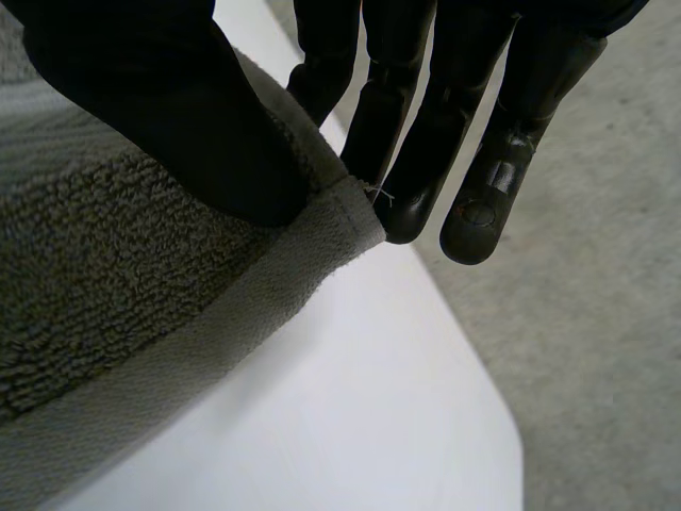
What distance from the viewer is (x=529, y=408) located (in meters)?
0.56

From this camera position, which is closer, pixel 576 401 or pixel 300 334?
pixel 300 334

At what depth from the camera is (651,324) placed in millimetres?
482

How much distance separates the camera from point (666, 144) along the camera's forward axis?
0.45 meters

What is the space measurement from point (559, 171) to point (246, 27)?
0.40m

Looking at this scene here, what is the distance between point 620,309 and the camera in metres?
0.49

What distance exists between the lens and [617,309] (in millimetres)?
493

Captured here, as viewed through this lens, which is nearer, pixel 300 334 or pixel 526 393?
pixel 300 334

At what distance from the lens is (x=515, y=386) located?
562mm

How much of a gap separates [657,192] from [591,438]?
31.7 cm

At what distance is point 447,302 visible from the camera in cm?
57.5

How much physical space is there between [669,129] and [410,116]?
0.28 m

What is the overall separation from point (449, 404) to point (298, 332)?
21.4cm

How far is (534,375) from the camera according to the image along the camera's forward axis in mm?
548

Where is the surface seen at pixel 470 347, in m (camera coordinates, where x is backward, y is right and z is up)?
(-0.560, 0.179, -0.128)

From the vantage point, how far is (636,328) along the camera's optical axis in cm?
48.9

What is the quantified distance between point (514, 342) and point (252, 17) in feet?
1.75

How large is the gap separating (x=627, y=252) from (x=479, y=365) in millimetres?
221

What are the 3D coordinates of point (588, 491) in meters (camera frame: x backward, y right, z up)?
(-0.554, 0.337, -0.319)

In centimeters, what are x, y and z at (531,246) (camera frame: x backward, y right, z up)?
(-51.8, 24.1, 0.7)
